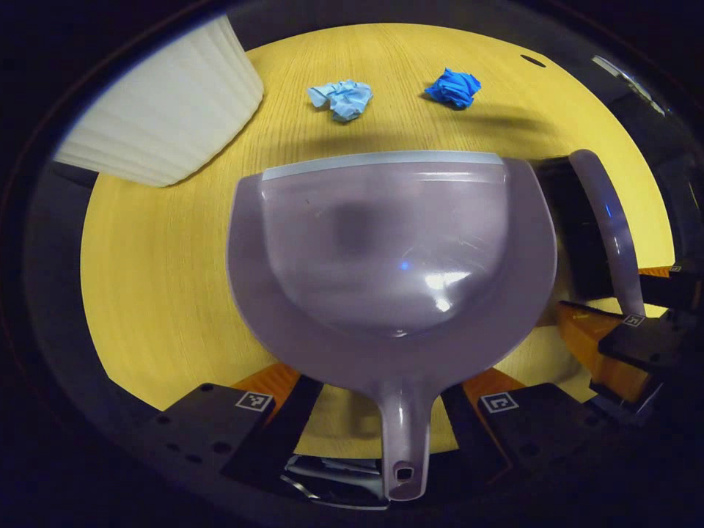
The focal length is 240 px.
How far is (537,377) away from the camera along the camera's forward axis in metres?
0.141

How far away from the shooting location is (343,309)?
145mm

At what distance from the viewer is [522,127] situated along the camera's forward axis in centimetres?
15.8

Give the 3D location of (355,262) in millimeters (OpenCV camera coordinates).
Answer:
(2, -1, 148)

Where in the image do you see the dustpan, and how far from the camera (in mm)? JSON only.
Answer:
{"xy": [389, 249], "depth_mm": 146}

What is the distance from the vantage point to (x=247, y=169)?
177 millimetres

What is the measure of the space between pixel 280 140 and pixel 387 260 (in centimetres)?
15.5

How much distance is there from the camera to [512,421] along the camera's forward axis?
0.158ft

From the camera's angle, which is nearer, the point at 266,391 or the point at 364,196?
the point at 266,391

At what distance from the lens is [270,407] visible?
0.075 m

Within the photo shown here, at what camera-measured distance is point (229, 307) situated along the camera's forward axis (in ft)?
0.557

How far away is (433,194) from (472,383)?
0.130 m

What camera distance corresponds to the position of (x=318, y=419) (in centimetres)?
16.1

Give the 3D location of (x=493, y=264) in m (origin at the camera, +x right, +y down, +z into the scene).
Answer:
(0.094, 0.000, 0.133)

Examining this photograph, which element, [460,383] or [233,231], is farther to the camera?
[233,231]

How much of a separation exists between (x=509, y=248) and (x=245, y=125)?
0.268m

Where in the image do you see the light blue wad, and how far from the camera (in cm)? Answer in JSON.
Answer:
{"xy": [342, 98], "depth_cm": 14.3}

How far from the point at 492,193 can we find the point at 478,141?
0.263 feet

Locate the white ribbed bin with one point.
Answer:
(166, 111)
